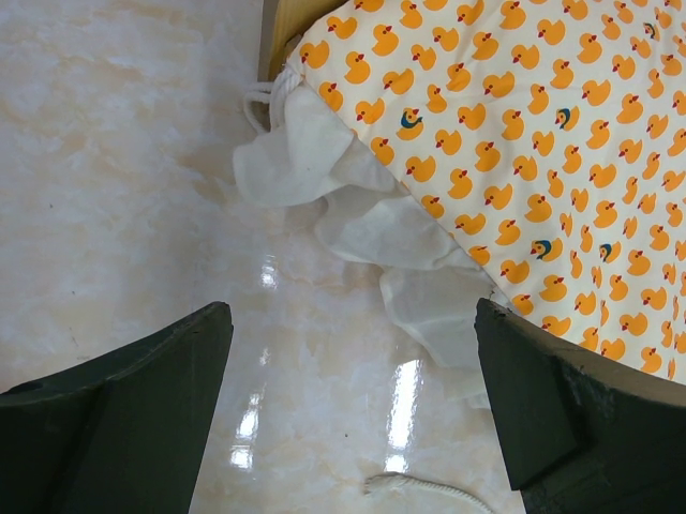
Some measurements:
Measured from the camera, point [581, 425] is 3 inches away.
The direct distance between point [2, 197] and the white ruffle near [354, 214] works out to 10 inches.
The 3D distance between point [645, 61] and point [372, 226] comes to 7 inches.
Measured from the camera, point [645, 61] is 10 inches away.
